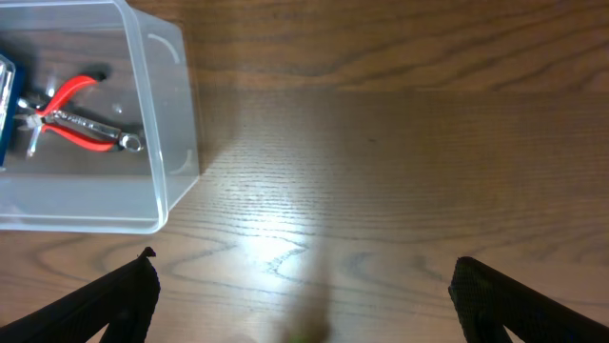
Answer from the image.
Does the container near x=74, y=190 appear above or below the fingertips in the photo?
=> above
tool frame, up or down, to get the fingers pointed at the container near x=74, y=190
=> down
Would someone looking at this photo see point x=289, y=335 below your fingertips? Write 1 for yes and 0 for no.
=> 1
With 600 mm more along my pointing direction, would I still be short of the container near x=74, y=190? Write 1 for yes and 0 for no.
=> 0
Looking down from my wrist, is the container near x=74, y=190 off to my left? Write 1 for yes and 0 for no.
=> 1
